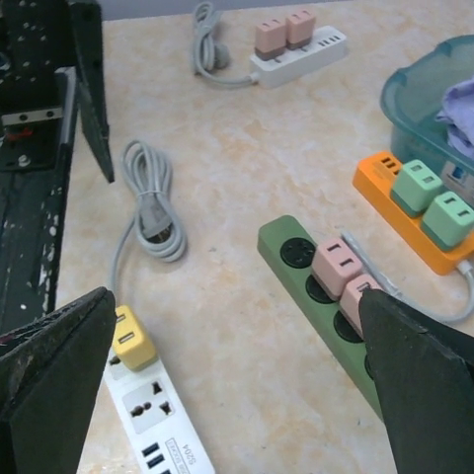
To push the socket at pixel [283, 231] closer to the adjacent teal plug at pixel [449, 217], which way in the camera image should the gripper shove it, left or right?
right
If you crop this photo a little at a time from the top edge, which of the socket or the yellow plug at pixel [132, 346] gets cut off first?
the socket
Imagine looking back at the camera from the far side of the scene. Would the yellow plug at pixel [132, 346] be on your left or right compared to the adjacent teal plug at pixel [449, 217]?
right
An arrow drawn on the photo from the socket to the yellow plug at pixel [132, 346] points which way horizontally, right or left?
left
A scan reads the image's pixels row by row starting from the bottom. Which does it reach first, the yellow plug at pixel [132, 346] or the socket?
the yellow plug
